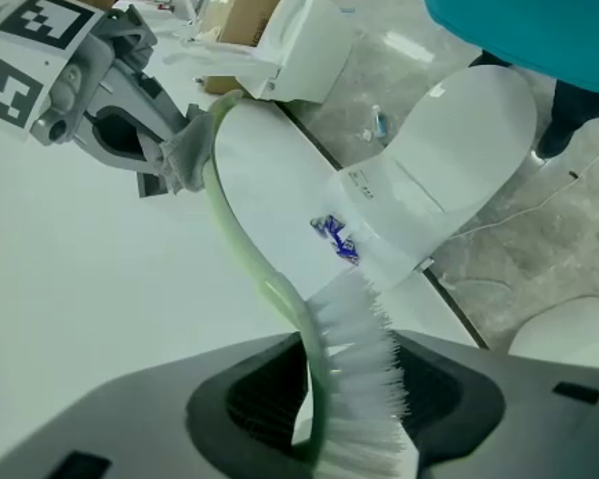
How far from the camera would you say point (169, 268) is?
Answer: 55.0 centimetres, roughly.
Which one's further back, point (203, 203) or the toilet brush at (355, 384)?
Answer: point (203, 203)
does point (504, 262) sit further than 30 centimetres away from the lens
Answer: yes
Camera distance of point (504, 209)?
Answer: 67.5 centimetres.
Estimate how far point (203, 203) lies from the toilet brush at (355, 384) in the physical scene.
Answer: I get 75.7 centimetres.
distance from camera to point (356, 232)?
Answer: I'd say 55.3 centimetres.
